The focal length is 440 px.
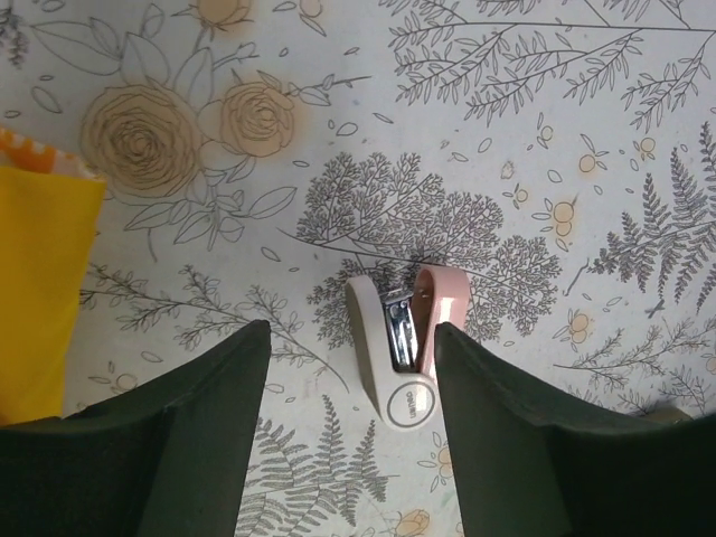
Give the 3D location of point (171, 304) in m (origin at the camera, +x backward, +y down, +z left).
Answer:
(-0.169, 0.012, 0.073)

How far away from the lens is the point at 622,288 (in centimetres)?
22.2

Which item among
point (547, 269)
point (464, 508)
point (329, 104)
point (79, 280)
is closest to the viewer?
point (464, 508)

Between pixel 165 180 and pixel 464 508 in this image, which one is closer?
pixel 464 508

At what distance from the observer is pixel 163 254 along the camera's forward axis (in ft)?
0.535

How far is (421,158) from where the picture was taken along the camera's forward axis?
0.584 feet

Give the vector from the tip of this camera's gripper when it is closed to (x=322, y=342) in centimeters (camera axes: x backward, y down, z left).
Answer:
(-4.0, 1.1, 1.3)

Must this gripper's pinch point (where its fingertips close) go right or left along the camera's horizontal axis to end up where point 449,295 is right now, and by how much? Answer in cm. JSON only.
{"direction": "right", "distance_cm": 3.9}

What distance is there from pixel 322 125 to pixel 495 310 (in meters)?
0.115

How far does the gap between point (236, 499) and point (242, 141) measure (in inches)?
4.64

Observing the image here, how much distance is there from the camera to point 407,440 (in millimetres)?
214

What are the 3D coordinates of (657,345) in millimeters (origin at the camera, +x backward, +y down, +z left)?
(-239, 39, -165)

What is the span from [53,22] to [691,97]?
262mm

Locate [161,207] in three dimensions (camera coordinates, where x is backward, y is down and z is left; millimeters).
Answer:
(-159, -25, 73)

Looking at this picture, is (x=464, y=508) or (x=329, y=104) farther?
(x=329, y=104)

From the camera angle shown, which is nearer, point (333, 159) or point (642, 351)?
point (333, 159)

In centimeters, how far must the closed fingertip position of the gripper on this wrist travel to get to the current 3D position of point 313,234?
4.6

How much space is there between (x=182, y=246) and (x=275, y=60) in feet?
0.250

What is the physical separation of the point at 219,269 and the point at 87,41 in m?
0.086

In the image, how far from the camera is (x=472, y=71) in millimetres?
174

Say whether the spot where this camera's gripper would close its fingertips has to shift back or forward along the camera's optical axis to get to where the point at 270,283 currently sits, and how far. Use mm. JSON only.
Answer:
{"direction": "forward", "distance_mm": 27}

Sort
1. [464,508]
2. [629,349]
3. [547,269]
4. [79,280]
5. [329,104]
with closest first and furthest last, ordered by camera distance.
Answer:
[464,508]
[79,280]
[329,104]
[547,269]
[629,349]

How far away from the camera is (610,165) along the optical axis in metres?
0.201

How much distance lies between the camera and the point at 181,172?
0.516ft

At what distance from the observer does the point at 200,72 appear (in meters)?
0.150

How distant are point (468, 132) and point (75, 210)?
0.146 meters

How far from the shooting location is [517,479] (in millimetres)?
71
